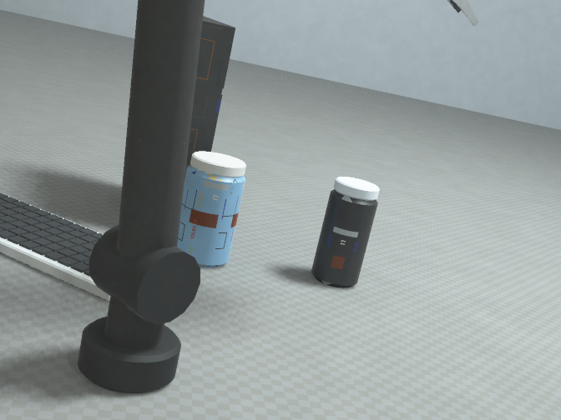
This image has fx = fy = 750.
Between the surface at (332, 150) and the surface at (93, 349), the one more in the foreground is the surface at (93, 349).
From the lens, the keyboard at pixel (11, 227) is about 89.5 centimetres away.
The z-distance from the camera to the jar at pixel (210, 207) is 92.7 centimetres.
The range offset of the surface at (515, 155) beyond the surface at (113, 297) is 220.8 centimetres.
